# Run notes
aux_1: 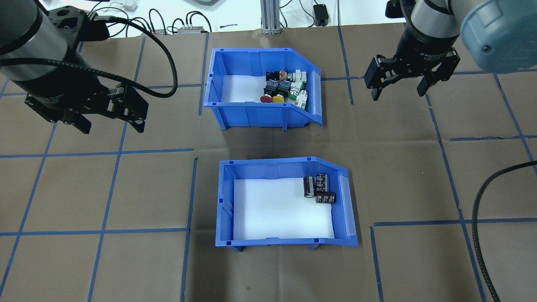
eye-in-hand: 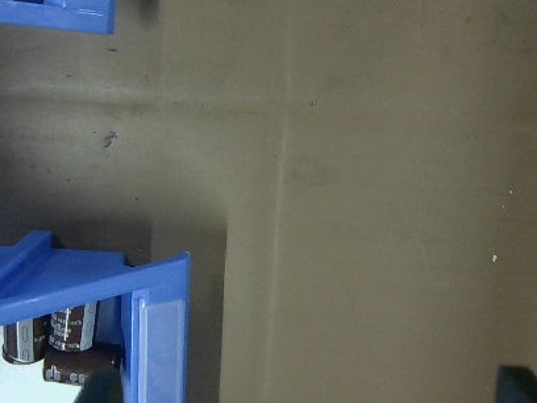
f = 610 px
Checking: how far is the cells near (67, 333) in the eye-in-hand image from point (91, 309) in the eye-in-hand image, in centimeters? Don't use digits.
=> two centimetres
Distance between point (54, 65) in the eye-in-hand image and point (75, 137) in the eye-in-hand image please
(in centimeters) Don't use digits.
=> five centimetres
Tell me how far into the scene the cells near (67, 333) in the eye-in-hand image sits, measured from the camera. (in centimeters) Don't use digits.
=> forty centimetres
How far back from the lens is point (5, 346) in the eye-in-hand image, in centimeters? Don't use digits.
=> forty centimetres
